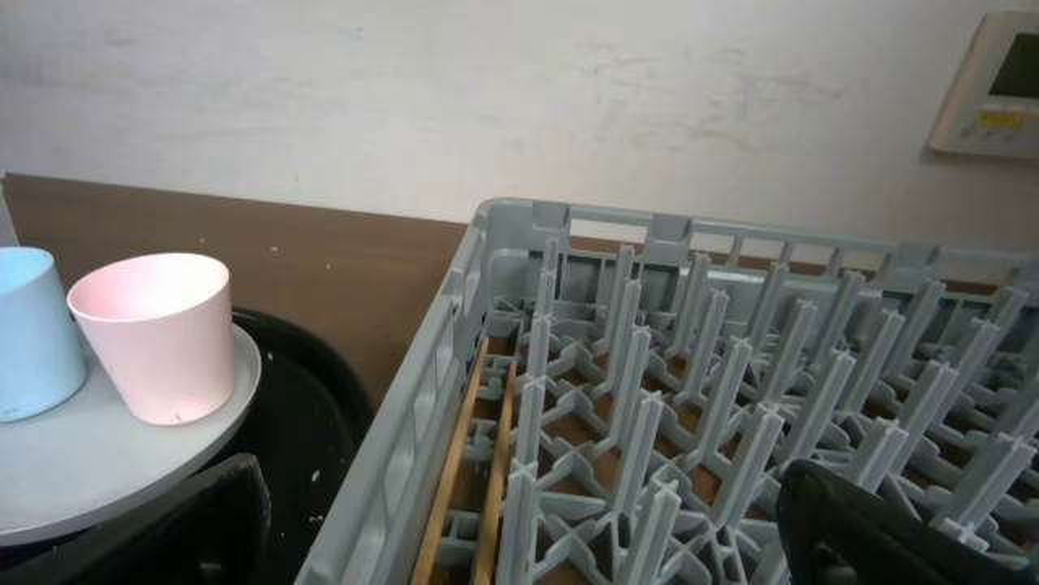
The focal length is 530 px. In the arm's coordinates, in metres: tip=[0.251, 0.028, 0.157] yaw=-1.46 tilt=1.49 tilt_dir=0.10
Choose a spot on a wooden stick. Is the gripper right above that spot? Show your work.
Wooden stick: pixel (431, 541)
Where the gripper would land: below the picture
Offset right in the picture: about -0.030 m
Offset up in the picture: about 0.092 m
Picture right, in the arm's axes = (cos(yaw), sin(yaw)) = (cos(-1.46), sin(-1.46)) = (0.111, -0.994)
Picture up, in the arm's axes = (-sin(yaw), cos(yaw)) = (0.994, 0.111)
Move = offset right * picture right + offset up * picture up = -0.030 * (0.111, -0.994) + 0.092 * (0.994, 0.111) = (0.088, 0.040) m
Goal = tip + move = (0.251, 0.028) + (0.088, 0.040) = (0.339, 0.068) m
Distance to move = sqrt(0.088^2 + 0.040^2) = 0.097 m
Lined up (within 0.02 m)? 0.097 >= 0.02, so no
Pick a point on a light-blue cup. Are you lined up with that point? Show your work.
Light-blue cup: pixel (41, 356)
Where the gripper would land: below the picture
Offset right in the picture: about -0.270 m
Offset up in the picture: about 0.181 m
Picture right, in the arm's axes = (cos(yaw), sin(yaw)) = (cos(-1.46), sin(-1.46)) = (0.111, -0.994)
Picture up, in the arm's axes = (-sin(yaw), cos(yaw)) = (0.994, 0.111)
Move = offset right * picture right + offset up * picture up = -0.270 * (0.111, -0.994) + 0.181 * (0.994, 0.111) = (0.150, 0.288) m
Goal = tip + move = (0.251, 0.028) + (0.150, 0.288) = (0.401, 0.316) m
Distance to move = sqrt(0.150^2 + 0.288^2) = 0.325 m
Lined up (within 0.02 m)? 0.325 >= 0.02, so no
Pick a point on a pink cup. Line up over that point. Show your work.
Pink cup: pixel (171, 333)
Where the gripper would land: below the picture
Offset right in the picture: about -0.176 m
Offset up in the picture: about 0.162 m
Picture right, in the arm's axes = (cos(yaw), sin(yaw)) = (cos(-1.46), sin(-1.46)) = (0.111, -0.994)
Picture up, in the arm's axes = (-sin(yaw), cos(yaw)) = (0.994, 0.111)
Move = offset right * picture right + offset up * picture up = -0.176 * (0.111, -0.994) + 0.162 * (0.994, 0.111) = (0.141, 0.193) m
Goal = tip + move = (0.251, 0.028) + (0.141, 0.193) = (0.392, 0.221) m
Distance to move = sqrt(0.141^2 + 0.193^2) = 0.239 m
Already lined up (within 0.02 m)? 0.239 >= 0.02, so no
